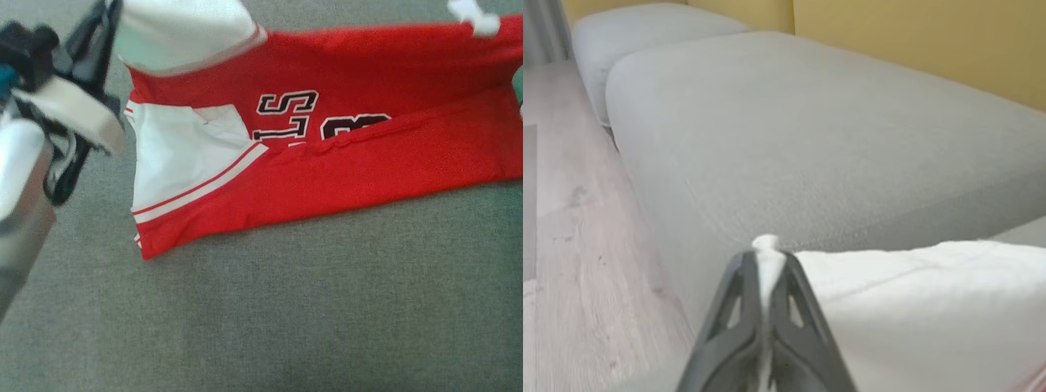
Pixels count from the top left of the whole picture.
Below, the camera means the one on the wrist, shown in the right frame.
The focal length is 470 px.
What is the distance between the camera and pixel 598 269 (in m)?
1.027

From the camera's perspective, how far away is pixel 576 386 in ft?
2.415

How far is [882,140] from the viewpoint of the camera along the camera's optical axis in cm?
61.5

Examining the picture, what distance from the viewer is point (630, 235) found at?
1145 mm

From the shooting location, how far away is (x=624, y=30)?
1.685m

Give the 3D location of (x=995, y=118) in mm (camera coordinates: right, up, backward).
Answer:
(290, 106, -675)

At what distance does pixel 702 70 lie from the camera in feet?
3.284

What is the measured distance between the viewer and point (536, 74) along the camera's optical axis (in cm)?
288.5

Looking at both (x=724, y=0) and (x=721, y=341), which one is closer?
(x=721, y=341)

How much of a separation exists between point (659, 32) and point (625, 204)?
0.626 meters

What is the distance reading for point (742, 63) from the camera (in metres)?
1.026

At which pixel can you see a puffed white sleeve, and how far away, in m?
(944, 324), 0.133 m

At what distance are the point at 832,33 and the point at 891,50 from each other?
279 millimetres

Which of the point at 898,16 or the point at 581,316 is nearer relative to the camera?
the point at 581,316

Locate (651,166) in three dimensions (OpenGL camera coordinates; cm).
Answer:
(-21.5, 4.7, -75.9)

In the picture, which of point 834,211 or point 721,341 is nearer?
point 721,341

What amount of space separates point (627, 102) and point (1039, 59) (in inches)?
30.61

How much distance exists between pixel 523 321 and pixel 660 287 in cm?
27.4
